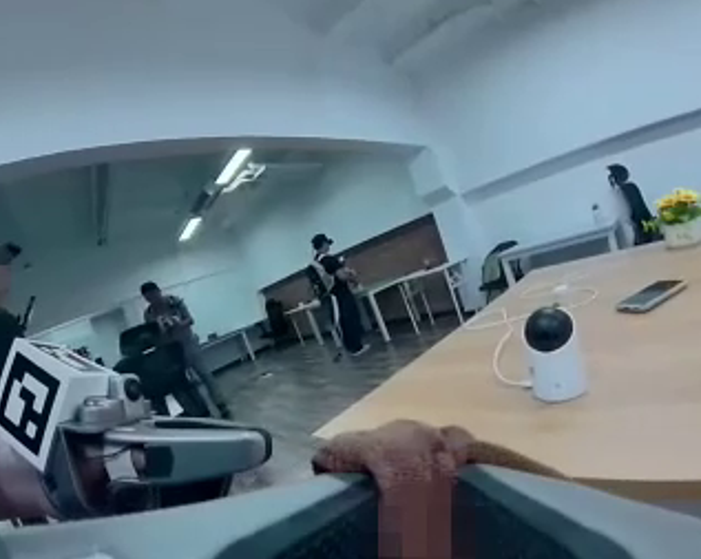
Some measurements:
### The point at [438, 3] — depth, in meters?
2.639 m.

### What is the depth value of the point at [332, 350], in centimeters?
491.8 cm.

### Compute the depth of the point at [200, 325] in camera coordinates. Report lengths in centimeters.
555.7 cm.

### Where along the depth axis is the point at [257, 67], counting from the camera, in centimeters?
242.5 cm.

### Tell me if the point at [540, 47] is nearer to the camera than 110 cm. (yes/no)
No.

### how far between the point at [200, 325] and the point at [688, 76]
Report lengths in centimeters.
700.4 cm.

